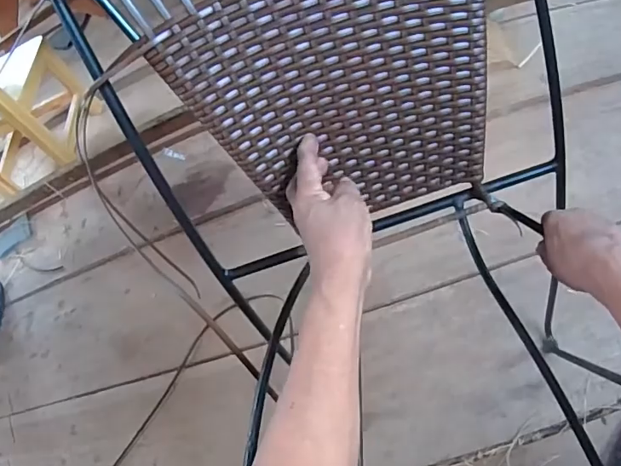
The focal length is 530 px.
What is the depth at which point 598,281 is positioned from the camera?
366mm

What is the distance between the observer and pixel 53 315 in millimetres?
1163

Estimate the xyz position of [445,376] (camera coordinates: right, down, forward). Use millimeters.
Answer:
(237, 247, 867)

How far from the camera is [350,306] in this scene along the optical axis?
39.5 centimetres

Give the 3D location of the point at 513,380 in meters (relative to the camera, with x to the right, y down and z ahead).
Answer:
(0.363, 0.255, 0.853)

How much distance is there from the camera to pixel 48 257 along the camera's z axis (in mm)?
1264

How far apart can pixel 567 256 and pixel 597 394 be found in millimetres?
548

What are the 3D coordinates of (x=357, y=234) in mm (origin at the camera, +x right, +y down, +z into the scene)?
(37, 1, 414)

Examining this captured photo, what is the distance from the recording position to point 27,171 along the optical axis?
4.732 ft

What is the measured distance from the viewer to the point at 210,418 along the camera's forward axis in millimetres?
966

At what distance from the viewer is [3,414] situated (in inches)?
43.24

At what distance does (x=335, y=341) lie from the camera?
0.379 meters

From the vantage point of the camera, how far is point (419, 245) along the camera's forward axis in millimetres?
1034
